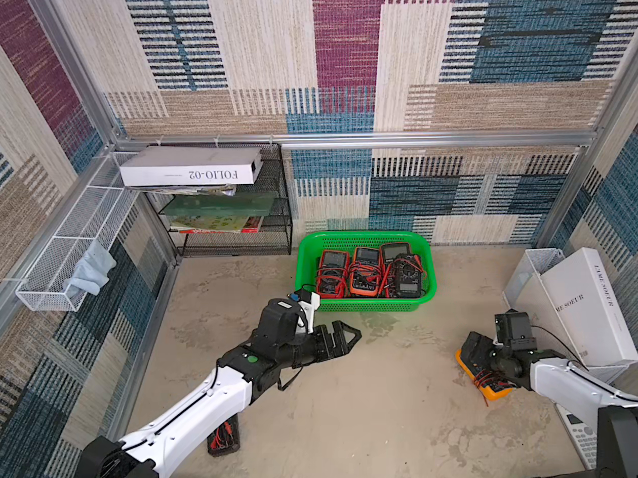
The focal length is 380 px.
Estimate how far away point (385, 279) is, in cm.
104.9
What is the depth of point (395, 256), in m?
1.027
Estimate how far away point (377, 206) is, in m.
1.152
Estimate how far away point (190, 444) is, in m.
0.483
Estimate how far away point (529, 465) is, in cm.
82.9
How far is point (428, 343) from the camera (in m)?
1.015
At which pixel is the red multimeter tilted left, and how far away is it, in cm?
(333, 266), 108.3 cm
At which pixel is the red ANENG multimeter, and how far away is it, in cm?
(392, 251), 108.5 cm
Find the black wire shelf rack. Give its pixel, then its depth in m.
(278, 232), 1.034 m
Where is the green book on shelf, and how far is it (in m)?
(201, 212), 0.955 m
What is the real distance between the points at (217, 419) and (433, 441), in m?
0.528
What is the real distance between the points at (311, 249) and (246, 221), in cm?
20.2
